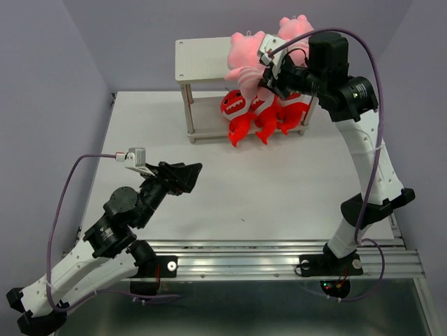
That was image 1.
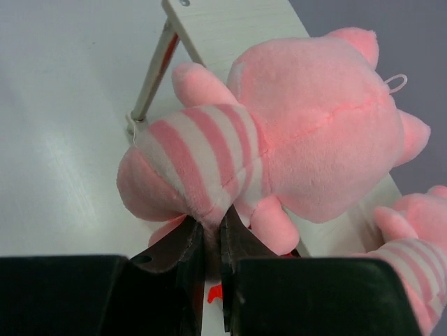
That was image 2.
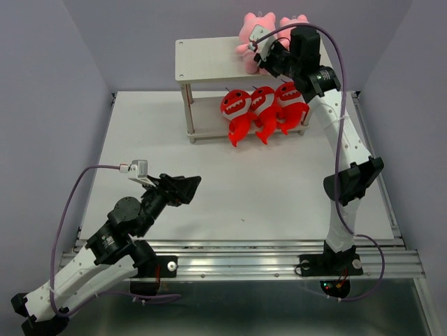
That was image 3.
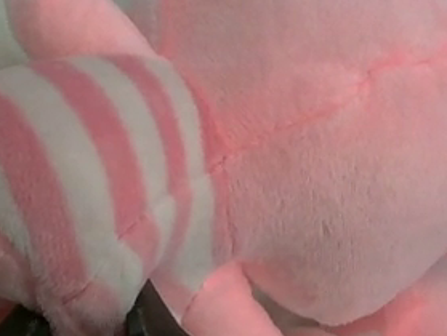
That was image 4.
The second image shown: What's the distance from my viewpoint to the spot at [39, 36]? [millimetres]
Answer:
The spot at [39, 36] sits about 566 millimeters away.
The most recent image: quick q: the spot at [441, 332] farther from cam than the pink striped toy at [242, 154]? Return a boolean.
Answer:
true
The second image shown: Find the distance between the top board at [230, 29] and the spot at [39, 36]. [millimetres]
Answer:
roughly 471 millimeters
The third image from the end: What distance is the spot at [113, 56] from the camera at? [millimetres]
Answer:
I'd estimate 629 millimeters.
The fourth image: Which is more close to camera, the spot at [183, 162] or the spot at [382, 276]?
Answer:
Pretty sure it's the spot at [183, 162].
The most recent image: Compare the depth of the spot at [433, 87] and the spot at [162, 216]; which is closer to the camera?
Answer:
The spot at [162, 216] is nearer.
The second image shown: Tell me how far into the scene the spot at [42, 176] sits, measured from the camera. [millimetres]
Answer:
About 494 millimeters.
